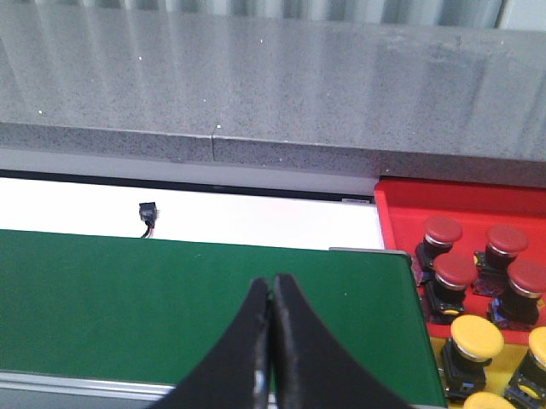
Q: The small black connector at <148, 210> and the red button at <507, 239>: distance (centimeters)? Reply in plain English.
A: Around 41.1cm, point to point.
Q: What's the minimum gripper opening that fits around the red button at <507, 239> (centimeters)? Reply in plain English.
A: Somewhere near 3.6cm.
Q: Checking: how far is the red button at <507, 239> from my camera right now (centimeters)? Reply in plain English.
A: It's 41.8cm away.
